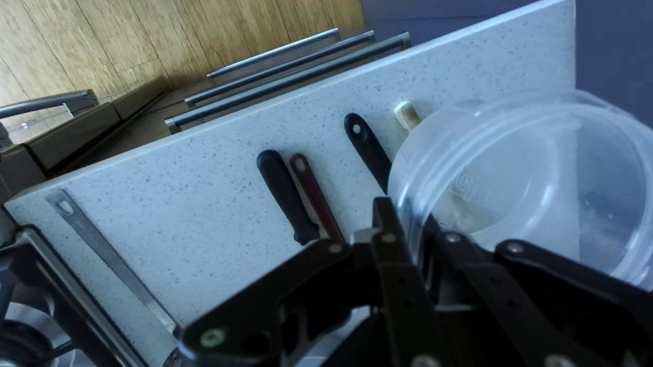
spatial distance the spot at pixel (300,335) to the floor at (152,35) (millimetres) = 1292
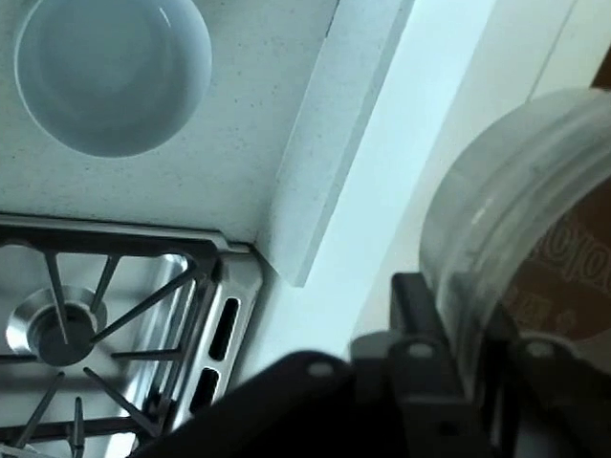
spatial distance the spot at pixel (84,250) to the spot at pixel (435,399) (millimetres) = 685
